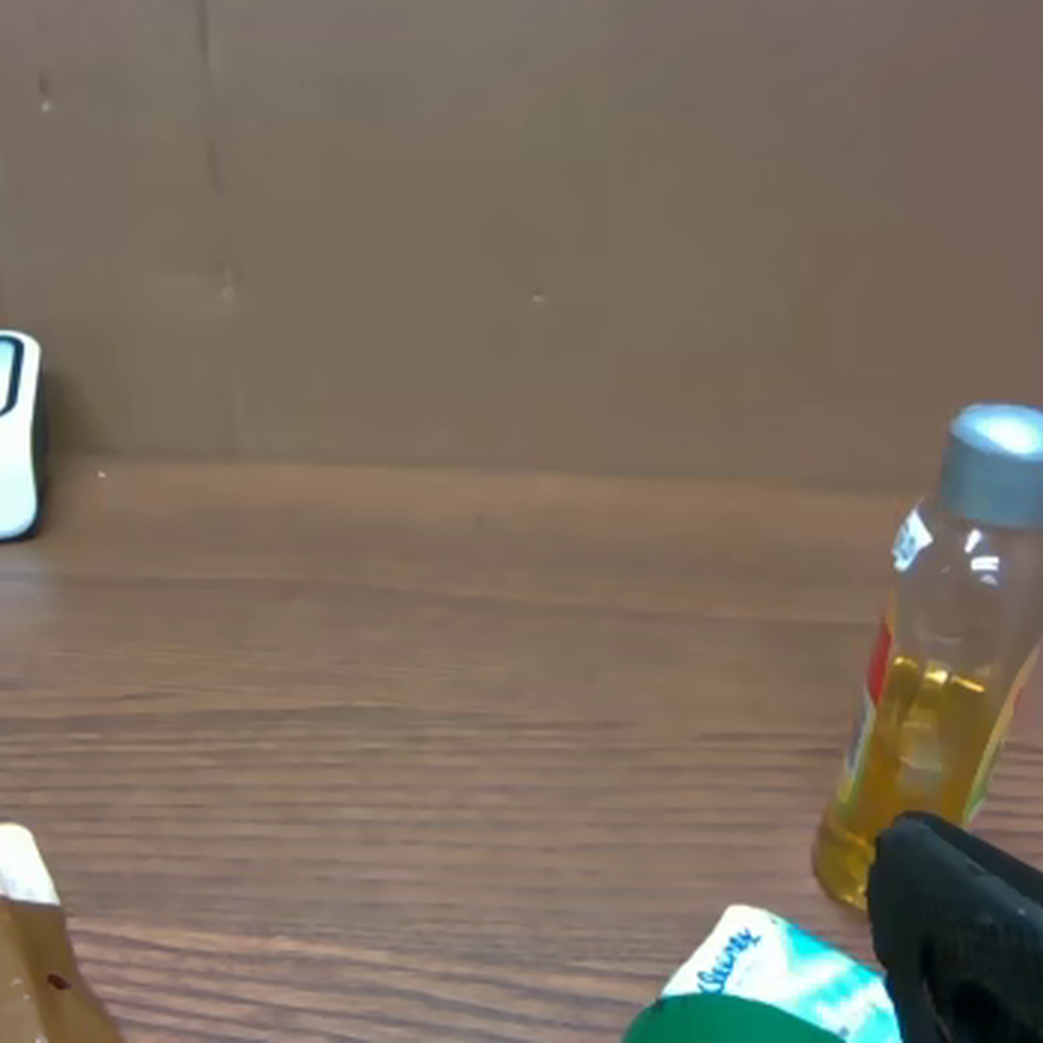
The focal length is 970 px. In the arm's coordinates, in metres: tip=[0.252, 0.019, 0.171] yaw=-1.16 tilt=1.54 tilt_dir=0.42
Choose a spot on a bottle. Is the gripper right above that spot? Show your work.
Bottle: pixel (946, 657)
Where the gripper would land: below the image
Offset right in the image ≈ 0.154 m
Offset up in the image ≈ 0.160 m
Image right, in the arm's axes = (cos(yaw), sin(yaw)) = (cos(-1.16), sin(-1.16)) = (0.399, -0.917)
Image up, in the arm's axes = (-sin(yaw), cos(yaw)) = (0.917, 0.399)
Move = offset right × image right + offset up × image up = 0.154 × (0.399, -0.917) + 0.160 × (0.917, 0.399) = (0.208, -0.077) m
New position = tip + move = (0.252, 0.019) + (0.208, -0.077) = (0.460, -0.058) m
Length of the move = √(0.208² + (-0.077)²) = 0.222 m
Lined up (within 0.02 m)? 0.222 ≥ 0.02, so no
